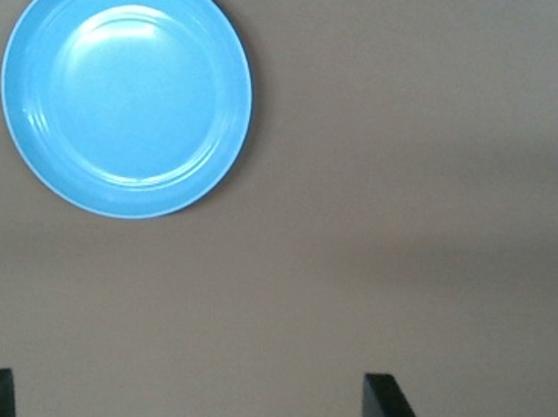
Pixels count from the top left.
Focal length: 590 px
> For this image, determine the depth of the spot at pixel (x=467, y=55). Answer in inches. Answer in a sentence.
The range from the camera to the spot at pixel (x=467, y=55) is 18.0 inches.
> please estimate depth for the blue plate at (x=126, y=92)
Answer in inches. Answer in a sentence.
In camera coordinates, the blue plate at (x=126, y=92) has a depth of 18.2 inches.
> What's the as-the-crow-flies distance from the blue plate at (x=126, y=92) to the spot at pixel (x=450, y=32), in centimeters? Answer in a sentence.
distance from the blue plate at (x=126, y=92) to the spot at pixel (x=450, y=32) is roughly 25.6 centimeters
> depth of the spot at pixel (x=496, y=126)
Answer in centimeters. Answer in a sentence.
The spot at pixel (x=496, y=126) appears at a camera distance of 47.1 centimeters.
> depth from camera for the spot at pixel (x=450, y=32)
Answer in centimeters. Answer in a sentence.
Measured from the camera, the spot at pixel (x=450, y=32) is 45.2 centimeters away.
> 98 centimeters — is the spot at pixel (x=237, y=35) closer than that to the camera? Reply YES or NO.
YES
